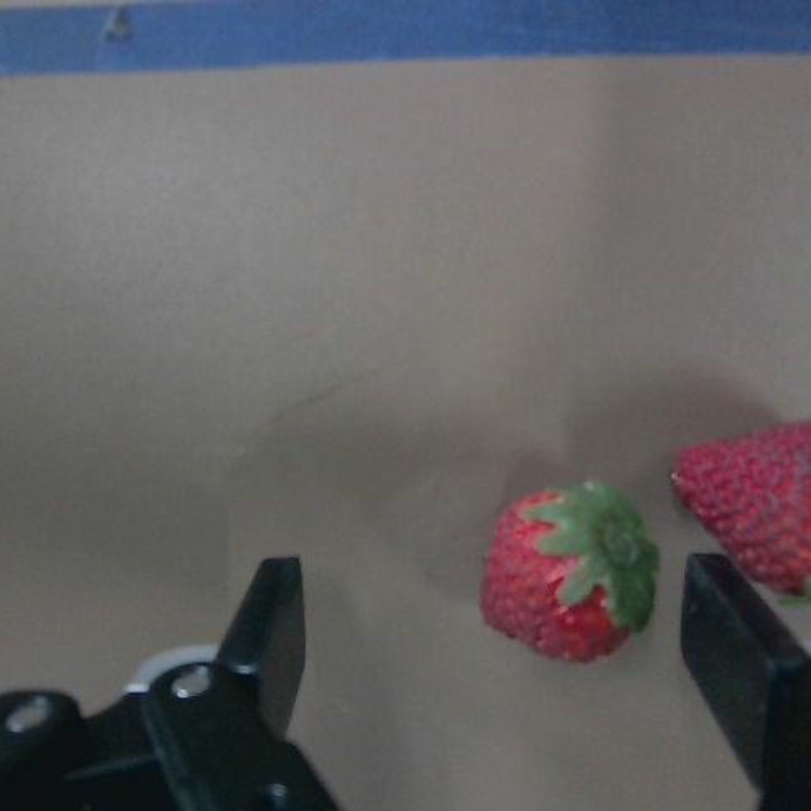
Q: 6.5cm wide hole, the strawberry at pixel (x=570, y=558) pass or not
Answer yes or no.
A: Yes.
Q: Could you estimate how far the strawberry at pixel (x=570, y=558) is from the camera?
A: About 13.0cm.
